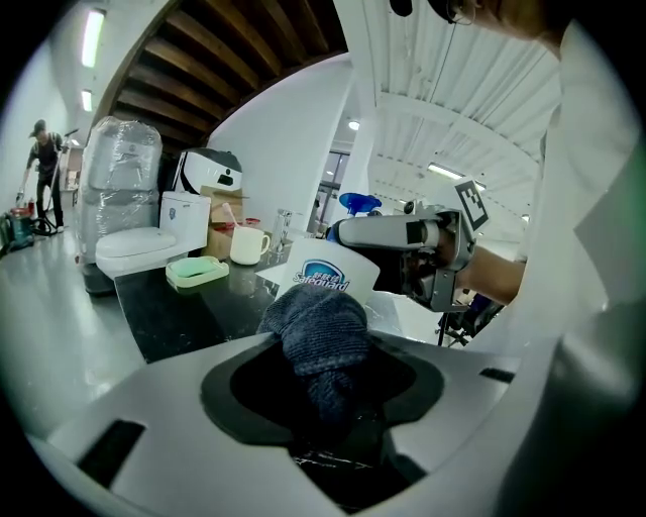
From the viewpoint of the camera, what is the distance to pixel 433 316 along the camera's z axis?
2.309m

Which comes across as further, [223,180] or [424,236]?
[223,180]

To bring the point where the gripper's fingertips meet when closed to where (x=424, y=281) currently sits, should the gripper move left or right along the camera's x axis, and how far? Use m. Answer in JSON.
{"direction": "right", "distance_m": 0.099}

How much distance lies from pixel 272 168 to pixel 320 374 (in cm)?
154.9

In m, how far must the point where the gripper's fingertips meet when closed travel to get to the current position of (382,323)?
0.245

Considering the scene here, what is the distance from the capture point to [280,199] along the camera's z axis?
1281 mm

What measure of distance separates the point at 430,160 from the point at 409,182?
1406mm

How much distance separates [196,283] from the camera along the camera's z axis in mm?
236

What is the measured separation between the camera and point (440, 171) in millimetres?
2066

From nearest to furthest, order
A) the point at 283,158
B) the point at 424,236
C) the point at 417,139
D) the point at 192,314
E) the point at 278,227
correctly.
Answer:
the point at 424,236 → the point at 192,314 → the point at 278,227 → the point at 283,158 → the point at 417,139

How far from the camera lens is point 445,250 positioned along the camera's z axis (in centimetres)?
13.4

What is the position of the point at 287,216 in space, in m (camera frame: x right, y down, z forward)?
(-0.135, -0.152, 0.549)

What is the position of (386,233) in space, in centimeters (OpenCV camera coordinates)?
(5.2, -2.0, 12.0)

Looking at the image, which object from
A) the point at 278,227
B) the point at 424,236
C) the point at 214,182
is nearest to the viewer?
the point at 424,236

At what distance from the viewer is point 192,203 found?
2.244 feet

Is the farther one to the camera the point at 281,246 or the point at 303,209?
the point at 303,209

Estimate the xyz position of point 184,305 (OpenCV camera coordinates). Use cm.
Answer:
(-21.5, 7.4, 18.1)

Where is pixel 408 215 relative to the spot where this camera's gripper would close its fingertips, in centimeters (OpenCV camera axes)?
(6.6, -9.0, 1.1)

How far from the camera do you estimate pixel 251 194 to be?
1334mm

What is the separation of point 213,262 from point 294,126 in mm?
1470

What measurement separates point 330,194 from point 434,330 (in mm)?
5472

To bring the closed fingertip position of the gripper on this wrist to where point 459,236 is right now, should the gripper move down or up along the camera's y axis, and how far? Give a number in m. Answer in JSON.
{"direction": "up", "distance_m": 0.073}

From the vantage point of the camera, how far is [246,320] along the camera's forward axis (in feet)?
0.691

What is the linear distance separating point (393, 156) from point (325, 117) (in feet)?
8.293

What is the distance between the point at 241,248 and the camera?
379mm

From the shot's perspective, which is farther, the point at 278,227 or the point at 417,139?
the point at 417,139

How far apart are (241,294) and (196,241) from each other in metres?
0.840
